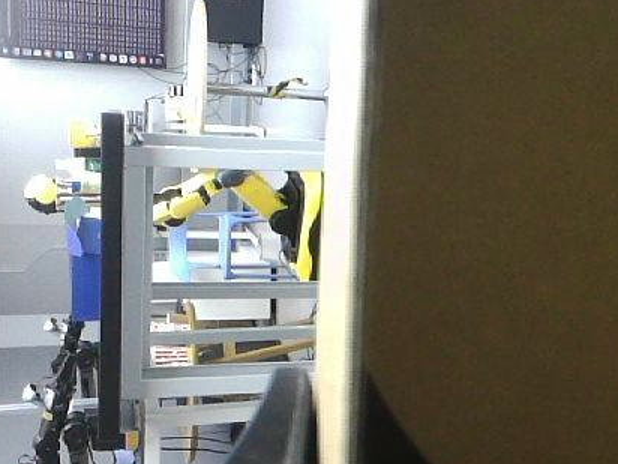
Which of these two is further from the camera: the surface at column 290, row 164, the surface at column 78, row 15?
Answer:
the surface at column 78, row 15
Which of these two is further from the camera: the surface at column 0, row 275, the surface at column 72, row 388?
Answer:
the surface at column 0, row 275
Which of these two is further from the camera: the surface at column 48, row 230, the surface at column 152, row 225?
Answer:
the surface at column 48, row 230
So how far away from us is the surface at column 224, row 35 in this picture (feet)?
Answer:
~16.4 ft
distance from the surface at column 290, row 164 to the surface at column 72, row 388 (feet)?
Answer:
~2.7 ft
